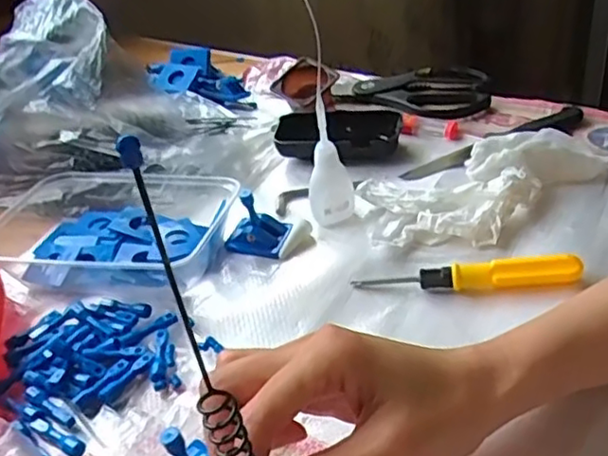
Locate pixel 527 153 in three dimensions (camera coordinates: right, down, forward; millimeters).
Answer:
(171, -57, 483)

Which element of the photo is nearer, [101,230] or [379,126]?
[101,230]

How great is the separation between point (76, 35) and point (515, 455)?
0.537m

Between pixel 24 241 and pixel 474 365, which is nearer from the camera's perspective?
pixel 474 365

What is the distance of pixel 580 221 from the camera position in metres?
0.457

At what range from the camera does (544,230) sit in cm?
44.8

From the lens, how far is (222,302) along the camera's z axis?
0.464 m

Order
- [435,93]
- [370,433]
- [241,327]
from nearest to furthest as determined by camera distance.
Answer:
1. [370,433]
2. [241,327]
3. [435,93]

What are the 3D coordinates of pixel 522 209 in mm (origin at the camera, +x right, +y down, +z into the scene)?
(161, -13, 466)

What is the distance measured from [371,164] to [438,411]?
12.13 inches

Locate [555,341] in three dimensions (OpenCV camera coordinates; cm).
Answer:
(11.9, 5.4, 30.1)

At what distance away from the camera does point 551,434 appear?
322 mm

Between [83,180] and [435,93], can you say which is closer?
[83,180]

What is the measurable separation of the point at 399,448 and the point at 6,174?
1.393ft

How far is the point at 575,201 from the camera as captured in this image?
1.565 ft

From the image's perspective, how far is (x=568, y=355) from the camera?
30.0 centimetres

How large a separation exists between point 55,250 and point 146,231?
6.8 cm

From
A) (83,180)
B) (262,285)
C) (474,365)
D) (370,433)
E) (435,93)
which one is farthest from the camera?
(435,93)

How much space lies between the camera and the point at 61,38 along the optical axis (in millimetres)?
633

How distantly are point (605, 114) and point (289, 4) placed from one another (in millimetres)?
861

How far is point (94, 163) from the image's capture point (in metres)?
0.551

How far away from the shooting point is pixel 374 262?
0.447 meters

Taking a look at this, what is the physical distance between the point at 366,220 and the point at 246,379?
0.744ft
